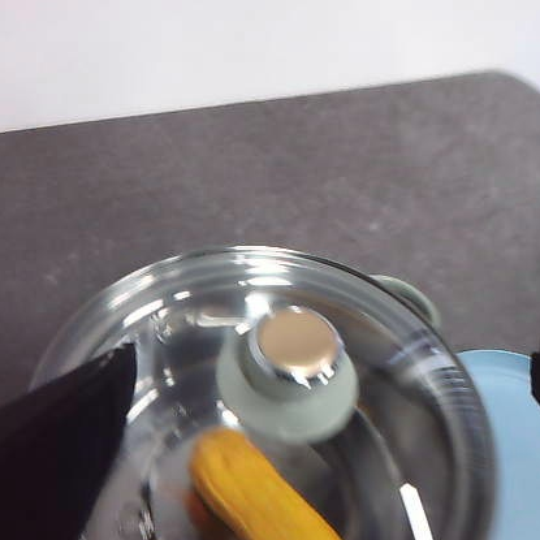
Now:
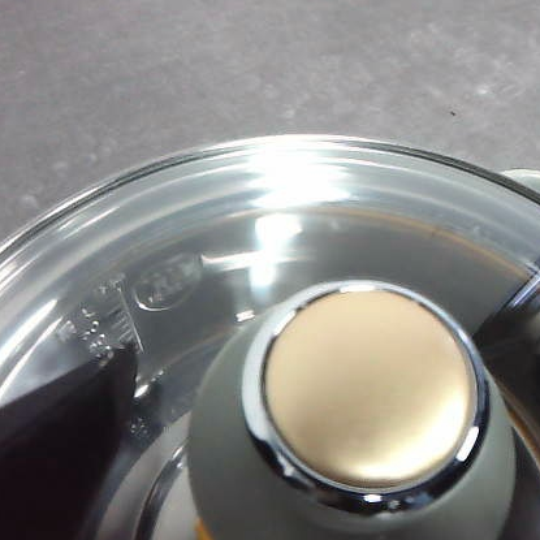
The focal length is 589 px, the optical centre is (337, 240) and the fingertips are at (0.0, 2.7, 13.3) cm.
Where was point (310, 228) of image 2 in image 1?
[264, 301]
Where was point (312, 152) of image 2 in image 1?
[268, 257]
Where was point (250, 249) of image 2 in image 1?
[230, 311]
